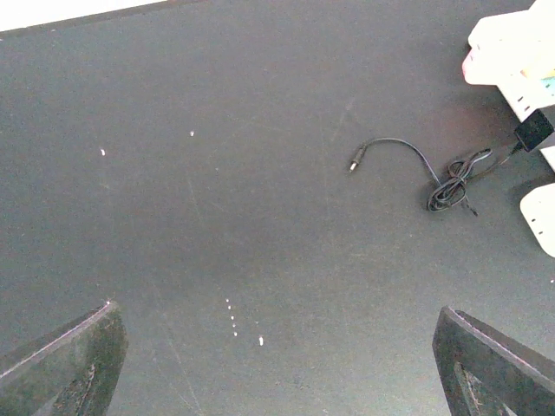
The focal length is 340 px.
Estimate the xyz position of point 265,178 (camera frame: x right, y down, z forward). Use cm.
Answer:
(-1.2, -3.0, 31.9)

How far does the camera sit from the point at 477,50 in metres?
0.358

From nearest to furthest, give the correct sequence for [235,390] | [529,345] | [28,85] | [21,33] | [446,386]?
[446,386] < [235,390] < [529,345] < [28,85] < [21,33]

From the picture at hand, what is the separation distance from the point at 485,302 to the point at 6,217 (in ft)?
1.362

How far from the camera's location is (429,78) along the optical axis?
378 millimetres

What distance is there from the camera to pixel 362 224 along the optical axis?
0.998ft

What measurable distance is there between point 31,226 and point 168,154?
13.2cm

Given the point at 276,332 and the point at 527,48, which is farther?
the point at 527,48

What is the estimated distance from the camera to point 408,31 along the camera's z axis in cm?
40.6

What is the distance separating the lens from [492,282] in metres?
0.289

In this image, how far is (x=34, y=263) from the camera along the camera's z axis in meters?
0.277

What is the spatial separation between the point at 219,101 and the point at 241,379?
0.260 metres

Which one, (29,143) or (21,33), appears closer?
(29,143)

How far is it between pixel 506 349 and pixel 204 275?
23.8cm

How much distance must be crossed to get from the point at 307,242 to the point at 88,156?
221 mm

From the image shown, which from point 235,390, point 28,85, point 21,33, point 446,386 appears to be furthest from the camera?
point 21,33

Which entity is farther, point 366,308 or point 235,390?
point 366,308

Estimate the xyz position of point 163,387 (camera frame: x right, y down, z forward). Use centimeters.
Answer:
(-8.4, 13.0, 24.7)

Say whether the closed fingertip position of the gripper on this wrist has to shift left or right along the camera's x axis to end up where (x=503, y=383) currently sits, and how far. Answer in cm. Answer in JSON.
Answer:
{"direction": "right", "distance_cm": 4.4}

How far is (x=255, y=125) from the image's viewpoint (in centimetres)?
34.1

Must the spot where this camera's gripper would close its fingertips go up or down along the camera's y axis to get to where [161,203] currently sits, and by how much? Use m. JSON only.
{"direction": "up", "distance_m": 0.040}

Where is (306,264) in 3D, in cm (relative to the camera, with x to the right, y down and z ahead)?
(2.4, 4.6, 28.8)

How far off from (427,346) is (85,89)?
1.320 feet

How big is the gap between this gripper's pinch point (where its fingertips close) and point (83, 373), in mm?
49

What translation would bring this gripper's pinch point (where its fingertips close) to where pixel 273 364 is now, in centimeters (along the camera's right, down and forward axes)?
(-0.4, 8.3, 16.1)

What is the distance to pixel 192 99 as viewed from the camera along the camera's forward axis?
0.351 metres

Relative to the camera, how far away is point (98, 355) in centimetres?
8.1
